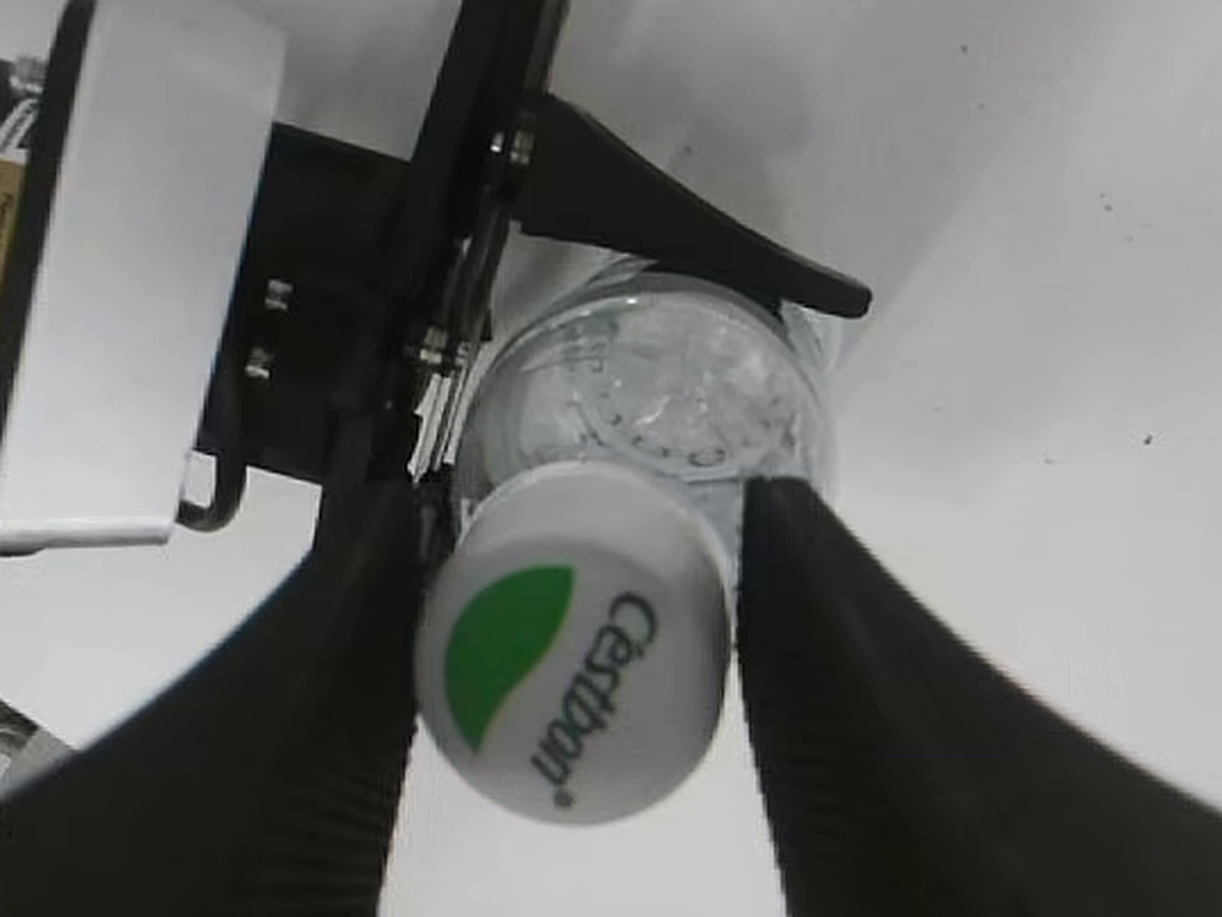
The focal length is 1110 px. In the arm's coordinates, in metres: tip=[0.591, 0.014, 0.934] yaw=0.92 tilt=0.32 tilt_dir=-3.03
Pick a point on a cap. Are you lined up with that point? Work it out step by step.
Cap: pixel (573, 669)
Spot straight below the gripper: (585, 564)
Gap right in the picture ≈ 0.000 m
Gap up in the picture ≈ -0.007 m
Picture right, in the arm's axes = (cos(yaw), sin(yaw)) = (cos(0.92), sin(0.92)) = (0.606, 0.796)
Picture up, in the arm's axes = (-sin(yaw), cos(yaw)) = (-0.796, 0.606)
Move = gap right × picture right + gap up × picture up = 0.000 × (0.606, 0.796) + (-0.007) × (-0.796, 0.606) = (0.006, -0.004) m
Target = tip + move = (0.591, 0.014) + (0.006, -0.004) = (0.597, 0.010) m
Distance to move = √(0.006² + (-0.004)²) = 0.007 m
Lined up (within 0.02 m)? 0.007 < 0.02, so yes
